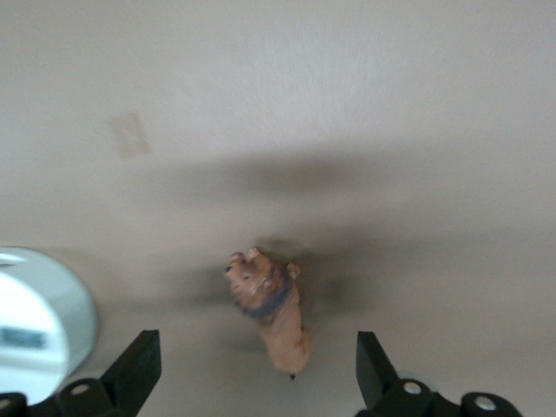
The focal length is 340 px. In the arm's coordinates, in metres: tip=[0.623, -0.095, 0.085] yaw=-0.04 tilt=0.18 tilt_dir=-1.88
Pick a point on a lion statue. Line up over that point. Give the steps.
Lion statue: pixel (270, 309)
Going straight down, the gripper lands at: (264, 313)
Gap right in the picture ≈ 0.003 m
Gap up in the picture ≈ 0.001 m
Picture right, in the arm's axes = (cos(yaw), sin(yaw)) = (cos(-0.04), sin(-0.04)) = (0.999, -0.040)
Picture up, in the arm's axes = (-sin(yaw), cos(yaw)) = (0.040, 0.999)
Move = gap right × picture right + gap up × picture up = 0.003 × (0.999, -0.040) + 0.001 × (0.040, 0.999) = (0.003, 0.001) m
New position = tip + move = (0.623, -0.095) + (0.003, 0.001) = (0.626, -0.094) m
Distance to move = √(0.003² + 0.001²) = 0.003 m
Lined up before moving (within 0.02 m)? 0.003 < 0.02, so yes
